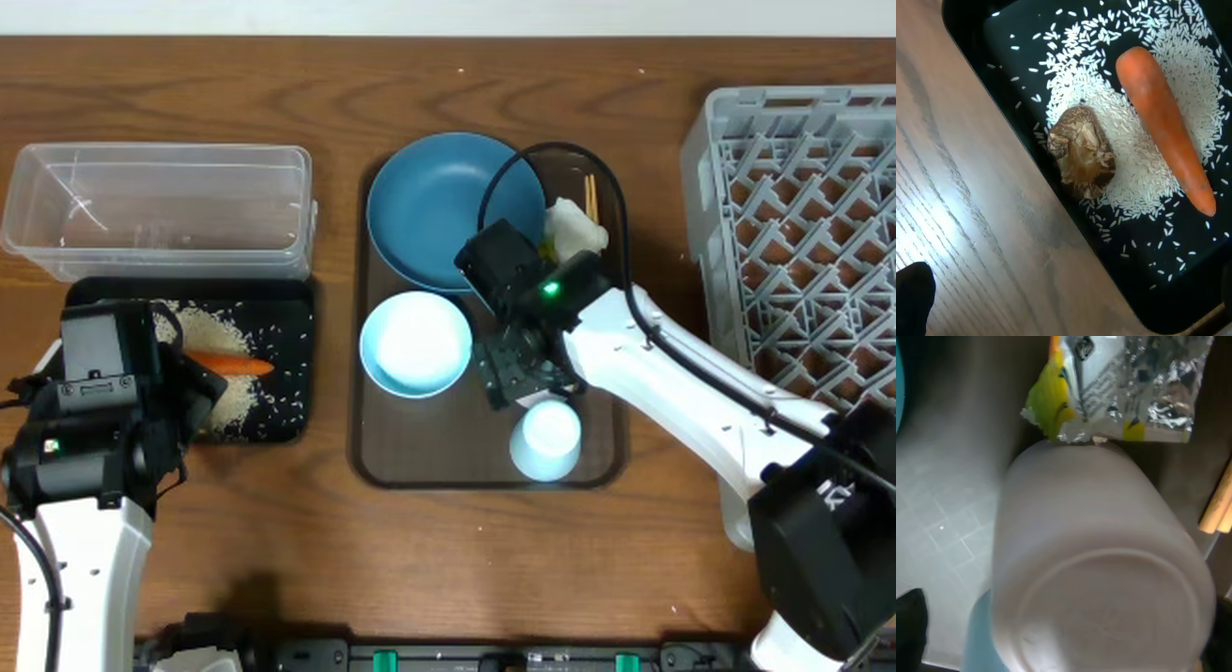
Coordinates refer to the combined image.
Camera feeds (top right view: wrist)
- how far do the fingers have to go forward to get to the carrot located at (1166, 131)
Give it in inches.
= 5.4
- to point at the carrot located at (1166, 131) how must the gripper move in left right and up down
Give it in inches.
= right: 2.5, up: 0.0
